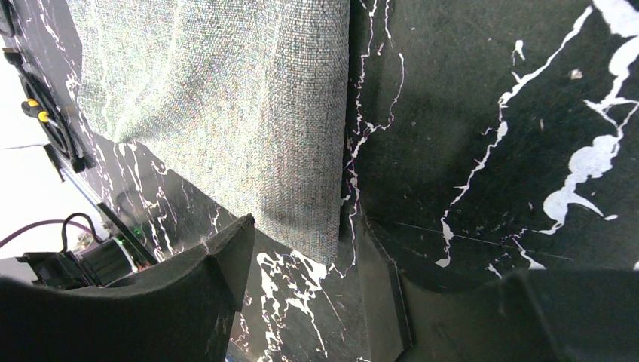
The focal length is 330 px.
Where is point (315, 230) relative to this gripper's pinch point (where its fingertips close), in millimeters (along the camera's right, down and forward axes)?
(6, 4, 8)

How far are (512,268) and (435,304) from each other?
81 millimetres

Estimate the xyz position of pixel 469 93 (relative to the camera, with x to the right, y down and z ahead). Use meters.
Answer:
(0.045, -0.027, 0.098)

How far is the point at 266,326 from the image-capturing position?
0.292 meters

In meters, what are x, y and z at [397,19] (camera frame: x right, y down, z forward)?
(0.024, -0.051, 0.101)

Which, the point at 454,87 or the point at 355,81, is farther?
the point at 355,81

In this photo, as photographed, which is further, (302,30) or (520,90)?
(302,30)

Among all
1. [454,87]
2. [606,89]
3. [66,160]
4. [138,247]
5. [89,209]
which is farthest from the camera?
[89,209]

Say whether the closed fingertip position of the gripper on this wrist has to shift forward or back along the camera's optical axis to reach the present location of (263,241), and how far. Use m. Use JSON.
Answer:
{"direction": "forward", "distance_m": 0.076}

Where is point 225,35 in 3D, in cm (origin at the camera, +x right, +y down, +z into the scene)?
(-4.1, -6.5, 14.1)

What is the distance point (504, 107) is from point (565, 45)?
0.020 meters

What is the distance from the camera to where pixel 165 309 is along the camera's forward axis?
0.062 meters

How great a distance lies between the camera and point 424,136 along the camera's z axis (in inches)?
4.45

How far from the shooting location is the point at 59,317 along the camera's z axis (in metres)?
0.041

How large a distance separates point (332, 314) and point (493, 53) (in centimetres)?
17.2

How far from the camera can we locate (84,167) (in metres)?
0.491

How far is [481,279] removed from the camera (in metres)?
0.124

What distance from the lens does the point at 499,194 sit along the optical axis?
10.5 centimetres

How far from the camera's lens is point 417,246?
0.137 metres

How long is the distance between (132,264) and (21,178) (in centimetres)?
32.0

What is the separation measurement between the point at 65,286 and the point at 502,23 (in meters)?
0.538

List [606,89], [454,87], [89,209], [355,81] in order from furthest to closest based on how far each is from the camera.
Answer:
1. [89,209]
2. [355,81]
3. [454,87]
4. [606,89]

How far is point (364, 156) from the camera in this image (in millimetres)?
134

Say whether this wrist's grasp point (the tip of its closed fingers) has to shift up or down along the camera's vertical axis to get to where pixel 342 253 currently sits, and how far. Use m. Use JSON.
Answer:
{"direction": "down", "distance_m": 0.019}

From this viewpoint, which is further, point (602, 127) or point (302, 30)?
point (302, 30)

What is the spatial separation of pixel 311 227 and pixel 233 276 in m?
0.052

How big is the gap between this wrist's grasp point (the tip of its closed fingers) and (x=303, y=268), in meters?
0.067
